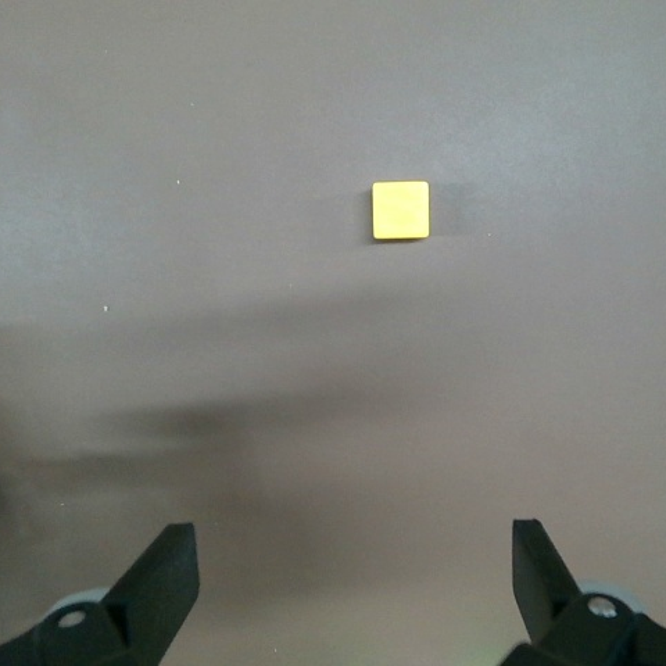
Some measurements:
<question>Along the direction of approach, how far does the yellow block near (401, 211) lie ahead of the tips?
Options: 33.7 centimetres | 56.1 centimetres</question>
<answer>33.7 centimetres</answer>
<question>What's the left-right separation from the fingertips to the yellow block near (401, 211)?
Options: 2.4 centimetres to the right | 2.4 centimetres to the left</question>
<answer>2.4 centimetres to the right</answer>
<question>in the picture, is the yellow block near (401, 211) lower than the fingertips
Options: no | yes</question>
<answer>no</answer>
